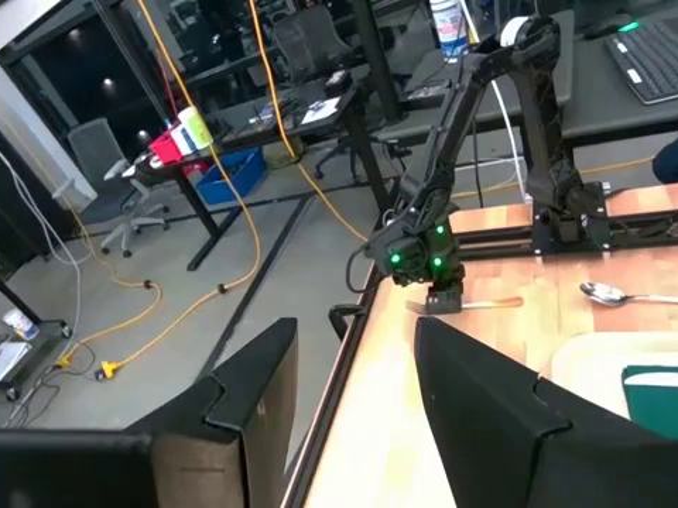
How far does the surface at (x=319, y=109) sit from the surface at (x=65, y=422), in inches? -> 86.3 inches
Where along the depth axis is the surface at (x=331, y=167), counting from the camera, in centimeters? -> Depth: 366.5 centimeters.
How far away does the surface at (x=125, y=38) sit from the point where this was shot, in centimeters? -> Roughly 350.1 centimeters.
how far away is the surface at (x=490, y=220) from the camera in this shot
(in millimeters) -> 1008 millimeters.
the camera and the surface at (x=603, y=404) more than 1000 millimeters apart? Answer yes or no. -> No
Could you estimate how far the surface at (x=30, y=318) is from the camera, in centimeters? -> Estimated at 308.5 centimeters.
